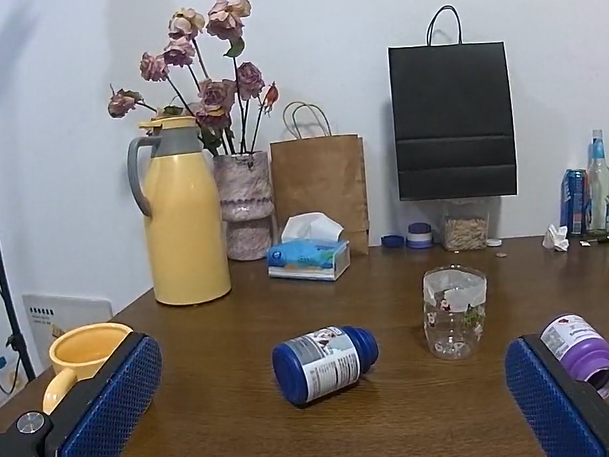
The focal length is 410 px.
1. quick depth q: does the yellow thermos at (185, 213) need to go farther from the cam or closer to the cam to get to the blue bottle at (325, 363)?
closer
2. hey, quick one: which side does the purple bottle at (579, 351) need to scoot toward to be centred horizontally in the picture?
left
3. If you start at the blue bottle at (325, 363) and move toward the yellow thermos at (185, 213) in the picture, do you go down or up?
up
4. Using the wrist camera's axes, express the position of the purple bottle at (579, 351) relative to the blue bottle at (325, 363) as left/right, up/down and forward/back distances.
22.9 cm right, 1.3 cm up and 5.4 cm back
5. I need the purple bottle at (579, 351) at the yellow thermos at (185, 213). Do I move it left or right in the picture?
left
